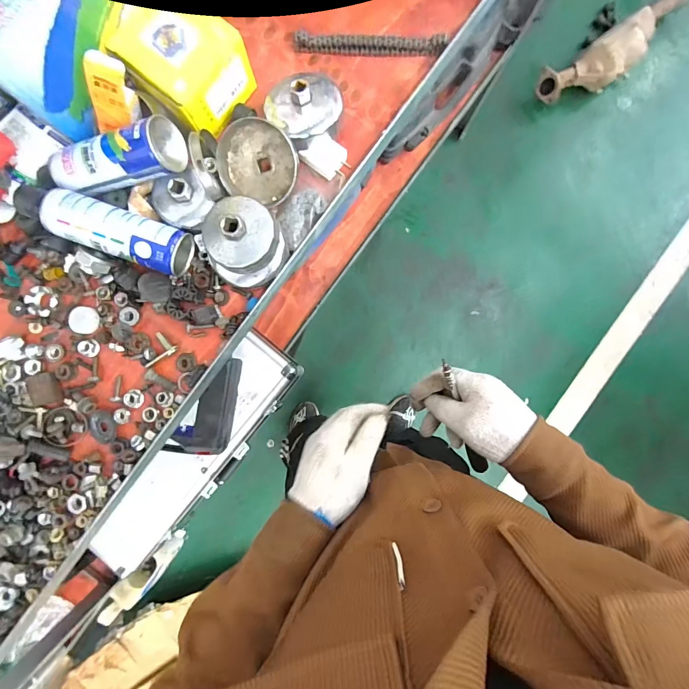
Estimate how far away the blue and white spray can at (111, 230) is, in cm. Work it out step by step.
Endpoints: (9, 193), (192, 259)
True size: about 22.2 cm
Size in pixels = sqrt((192 - 9)^2 + (259 - 193)^2) = 195 px
Focal length: about 370 px
Distance = focal length * true size / size in pixels = 370 * 22.2 / 195 = 42.1 cm
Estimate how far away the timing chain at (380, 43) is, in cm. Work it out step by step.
Endpoints: (291, 42), (446, 46)
True size: about 19.2 cm
Size in pixels = sqrt((446 - 291)^2 + (46 - 42)^2) = 155 px
Distance = focal length * true size / size in pixels = 370 * 19.2 / 155 = 45.8 cm
